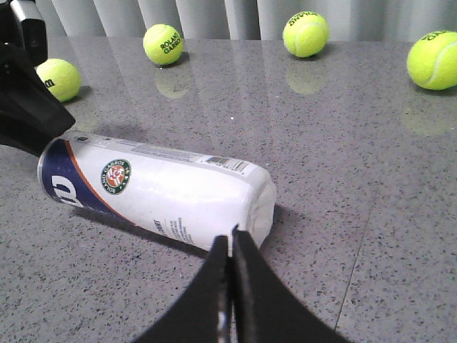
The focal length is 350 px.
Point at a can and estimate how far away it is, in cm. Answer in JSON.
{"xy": [188, 196], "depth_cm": 24.9}
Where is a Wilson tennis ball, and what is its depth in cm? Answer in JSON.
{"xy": [162, 42], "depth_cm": 59.3}
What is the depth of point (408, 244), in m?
0.268
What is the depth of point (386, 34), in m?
0.583
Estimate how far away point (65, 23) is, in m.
0.899
